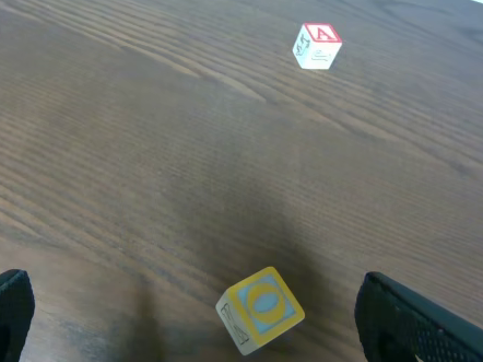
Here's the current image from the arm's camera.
**Question:** how do i move the hand so it points straight at the cube at x=258, y=307, left/right and up/down
[millimeters] Use signs: + is right and up.
**Answer:** (+33, -64)

**Question:** Question for the scene: gripper goes 35 millimeters ahead in its facing direction — is the cube at x=258, y=307 still beyond it?
**Answer:** yes

